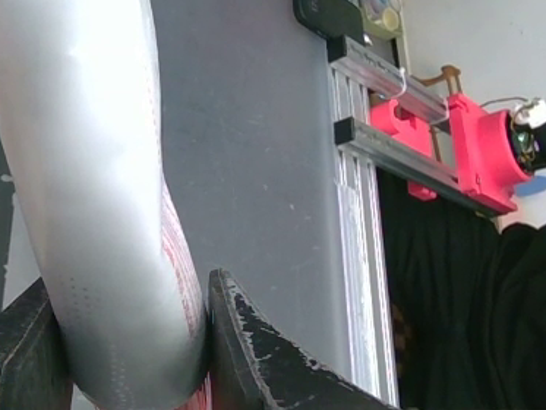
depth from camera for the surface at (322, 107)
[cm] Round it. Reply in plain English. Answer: Its depth is about 75 cm.
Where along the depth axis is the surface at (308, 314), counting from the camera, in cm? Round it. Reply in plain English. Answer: Close to 64 cm.
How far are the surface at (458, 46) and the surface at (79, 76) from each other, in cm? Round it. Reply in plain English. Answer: Estimated: 267 cm.
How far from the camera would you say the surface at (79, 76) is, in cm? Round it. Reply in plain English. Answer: About 7 cm from the camera.
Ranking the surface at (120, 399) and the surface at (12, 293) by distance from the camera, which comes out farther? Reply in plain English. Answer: I think the surface at (12, 293).
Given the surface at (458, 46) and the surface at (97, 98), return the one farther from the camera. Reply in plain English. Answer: The more distant is the surface at (458, 46).
